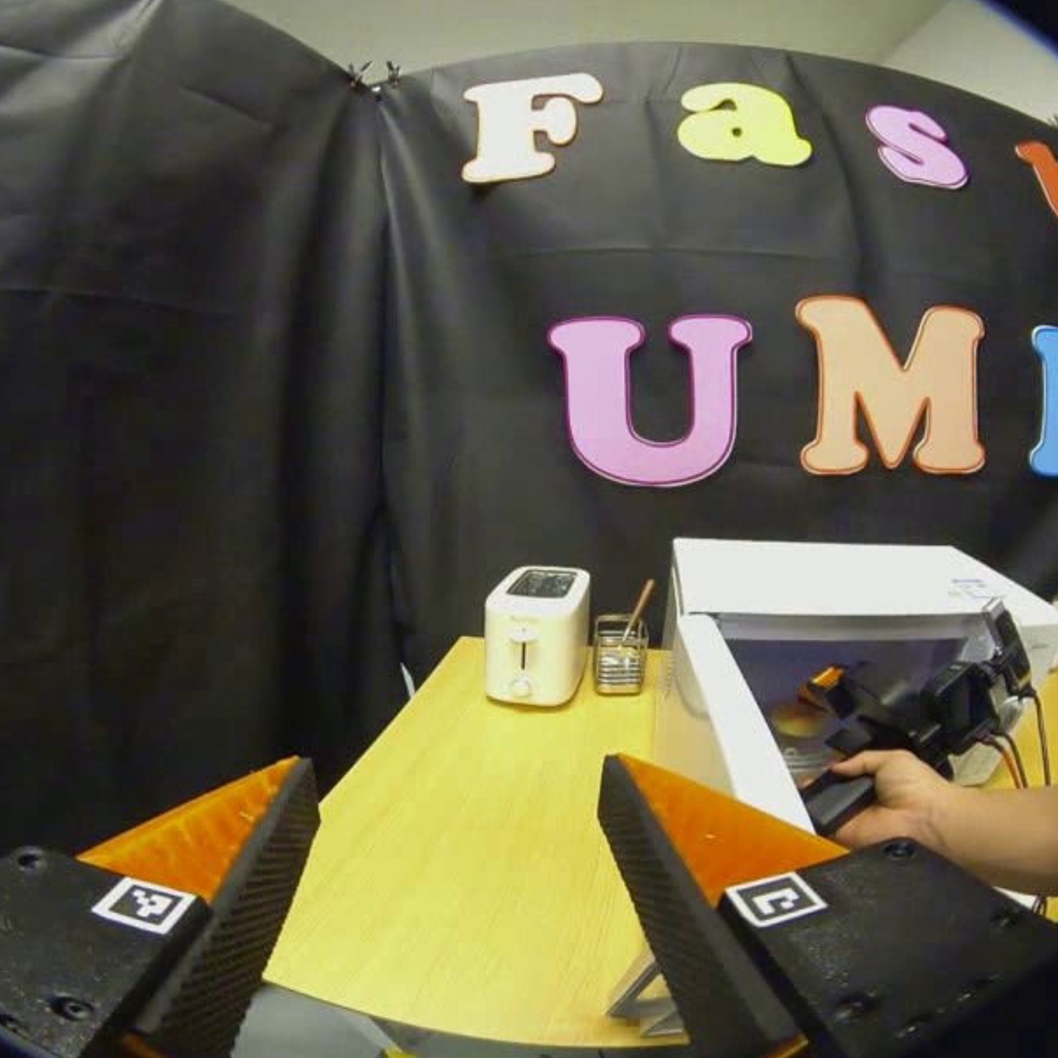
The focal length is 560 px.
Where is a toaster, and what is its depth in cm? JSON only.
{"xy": [535, 635], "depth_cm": 64.6}
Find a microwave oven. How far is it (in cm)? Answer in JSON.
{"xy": [843, 616], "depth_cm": 37.7}
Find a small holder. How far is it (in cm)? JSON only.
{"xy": [621, 660], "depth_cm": 70.9}
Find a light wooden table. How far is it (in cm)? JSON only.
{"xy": [460, 859], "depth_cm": 40.7}
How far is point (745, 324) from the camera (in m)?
0.718
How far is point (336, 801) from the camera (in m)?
0.485
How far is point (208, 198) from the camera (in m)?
0.569
